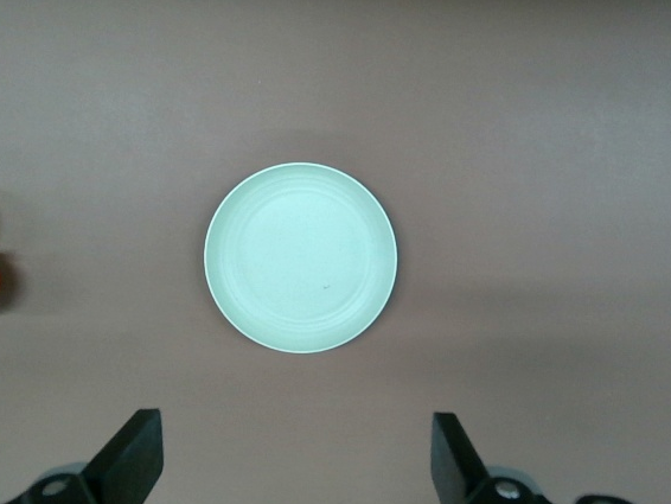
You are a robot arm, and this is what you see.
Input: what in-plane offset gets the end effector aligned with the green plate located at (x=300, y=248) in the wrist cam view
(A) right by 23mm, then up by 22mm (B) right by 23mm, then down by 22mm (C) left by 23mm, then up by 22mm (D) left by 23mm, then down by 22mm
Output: (C)
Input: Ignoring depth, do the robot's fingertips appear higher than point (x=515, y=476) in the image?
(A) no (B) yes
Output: (B)
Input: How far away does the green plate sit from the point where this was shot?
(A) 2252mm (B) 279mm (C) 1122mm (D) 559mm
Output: (D)
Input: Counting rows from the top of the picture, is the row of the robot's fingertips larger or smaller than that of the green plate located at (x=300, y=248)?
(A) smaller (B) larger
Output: (B)
